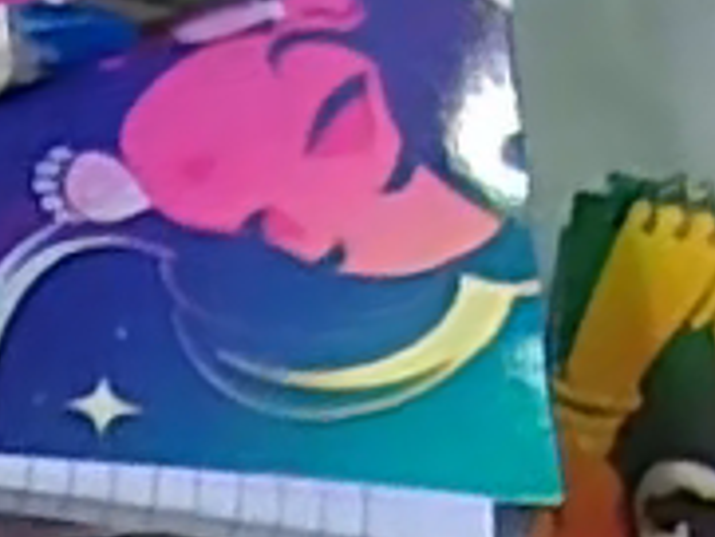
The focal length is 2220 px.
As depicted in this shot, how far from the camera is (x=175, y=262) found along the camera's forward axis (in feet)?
1.181

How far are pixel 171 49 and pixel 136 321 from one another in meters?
0.060

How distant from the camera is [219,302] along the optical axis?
1.168ft

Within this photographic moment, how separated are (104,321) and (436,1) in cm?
9.7

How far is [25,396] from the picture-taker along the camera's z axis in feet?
1.107

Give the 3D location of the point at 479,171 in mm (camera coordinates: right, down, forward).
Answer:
(21, -17, 383)

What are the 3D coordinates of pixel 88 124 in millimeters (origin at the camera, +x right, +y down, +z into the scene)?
(-46, -24, 375)

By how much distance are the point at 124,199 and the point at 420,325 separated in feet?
0.174

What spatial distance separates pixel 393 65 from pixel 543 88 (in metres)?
0.125

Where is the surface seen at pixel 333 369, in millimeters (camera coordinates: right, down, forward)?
(-4, 16, 351)

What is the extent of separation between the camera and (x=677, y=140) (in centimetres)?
51.0

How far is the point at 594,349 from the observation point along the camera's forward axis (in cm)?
42.6

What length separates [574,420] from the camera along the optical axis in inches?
16.38

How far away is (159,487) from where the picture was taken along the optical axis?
0.333 metres

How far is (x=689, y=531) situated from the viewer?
0.404 metres

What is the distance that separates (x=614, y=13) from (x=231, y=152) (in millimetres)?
172

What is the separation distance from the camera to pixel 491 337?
362 mm
